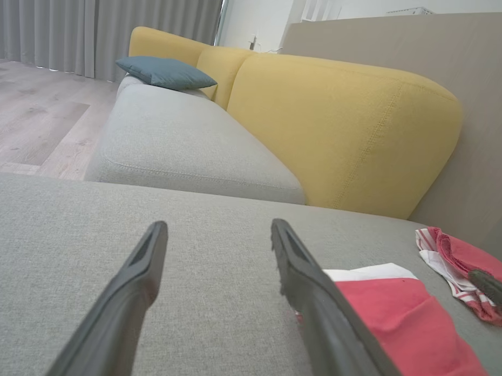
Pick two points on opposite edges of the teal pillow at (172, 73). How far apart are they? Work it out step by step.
Real size ≈ 65.1 cm
Opposite edges: (116, 62), (216, 83)
Size in the image = sqrt((216 - 116)^2 + (83 - 62)^2) = 102 px
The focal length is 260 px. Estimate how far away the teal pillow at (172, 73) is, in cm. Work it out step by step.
Depth = focal length * real size / size in the image = 260 * 65.1 / 102 = 165.9 cm
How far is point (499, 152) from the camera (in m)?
0.614
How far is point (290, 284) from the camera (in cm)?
8.2
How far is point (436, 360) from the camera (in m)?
0.194
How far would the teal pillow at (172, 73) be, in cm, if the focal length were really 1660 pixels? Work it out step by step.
Depth = focal length * real size / size in the image = 1660 * 65.1 / 102 = 1059.5 cm
